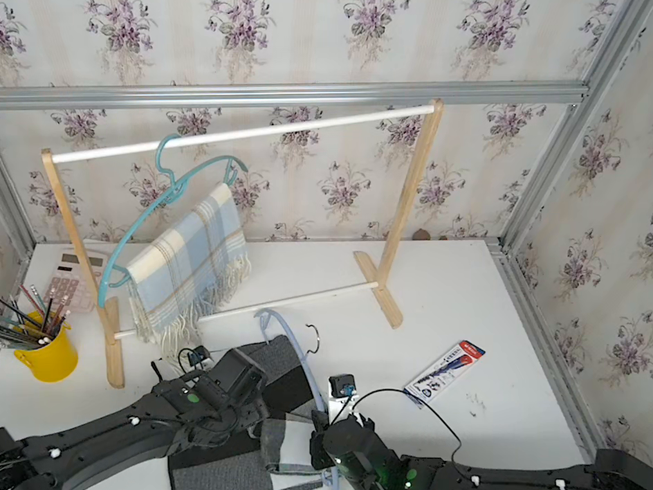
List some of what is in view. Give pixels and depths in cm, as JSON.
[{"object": "blue cream plaid scarf", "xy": [194, 274], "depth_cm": 91.5}, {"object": "yellow pen cup", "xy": [54, 360], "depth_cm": 92.6}, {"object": "red white blister package", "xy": [465, 354], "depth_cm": 101.0}, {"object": "wooden clothes rack", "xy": [382, 286], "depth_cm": 112.9}]
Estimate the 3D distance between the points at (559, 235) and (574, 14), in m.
0.433
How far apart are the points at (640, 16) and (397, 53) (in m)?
0.390
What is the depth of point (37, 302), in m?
0.947
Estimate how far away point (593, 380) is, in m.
1.001
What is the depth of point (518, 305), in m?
1.133
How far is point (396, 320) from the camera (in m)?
1.077
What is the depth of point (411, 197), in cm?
91.8
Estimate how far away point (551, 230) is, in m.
1.120
